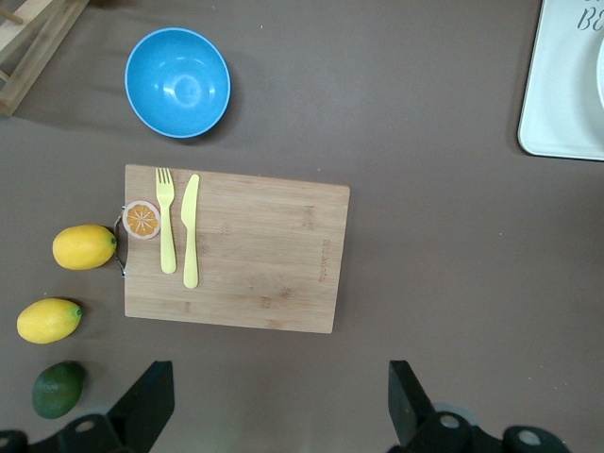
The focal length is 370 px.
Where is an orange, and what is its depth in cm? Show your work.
Location: (142, 216)
Endpoints: (141, 200), (141, 238)
Span in the image = 238 - 200 = 38 px
Real span: about 5.6 cm
Distance = focal length * real span / span in the image = 370 * 5.6 / 38 = 54.5 cm
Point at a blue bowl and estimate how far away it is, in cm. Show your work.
Location: (176, 77)
Endpoints: (141, 119), (213, 46)
Span in the image = sqrt((213 - 141)^2 + (119 - 46)^2) = 103 px
Real span: about 13.4 cm
Distance = focal length * real span / span in the image = 370 * 13.4 / 103 = 48.1 cm
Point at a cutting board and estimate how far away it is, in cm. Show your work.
Location: (271, 231)
Endpoints: (128, 240), (341, 260)
Span in the image = sqrt((341 - 128)^2 + (260 - 240)^2) = 214 px
Real span: about 32.3 cm
Distance = focal length * real span / span in the image = 370 * 32.3 / 214 = 55.8 cm
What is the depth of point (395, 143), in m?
0.545
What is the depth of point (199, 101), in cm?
51.2
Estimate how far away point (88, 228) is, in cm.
51.8
